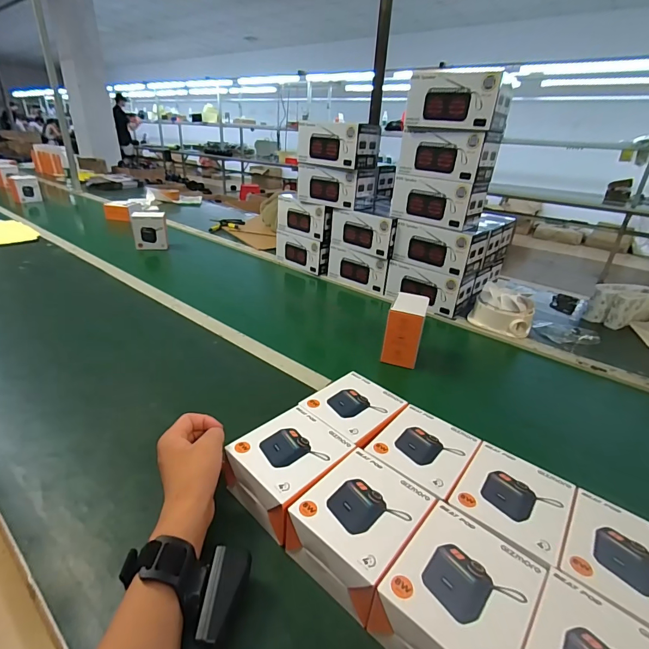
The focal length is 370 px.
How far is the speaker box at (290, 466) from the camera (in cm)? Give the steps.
Edge pixels: (313, 415), (245, 508)
Physical size ≈ 13.1 cm
Apparent size = √((313 - 245)² + (508 - 415)²) = 115 px
Depth = focal length · physical size / apparent size = 370 · 13.1 / 115 = 42.1 cm
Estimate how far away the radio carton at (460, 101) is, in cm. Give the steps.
Edge pixels: (407, 99), (511, 103)
Physical size ≈ 22.2 cm
Apparent size = √((511 - 407)² + (103 - 99)²) = 104 px
Depth = focal length · physical size / apparent size = 370 · 22.2 / 104 = 79.0 cm
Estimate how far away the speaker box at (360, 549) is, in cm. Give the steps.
Edge pixels: (390, 467), (316, 582)
Physical size ≈ 13.3 cm
Apparent size = √((390 - 316)² + (582 - 467)²) = 137 px
Depth = focal length · physical size / apparent size = 370 · 13.3 / 137 = 35.9 cm
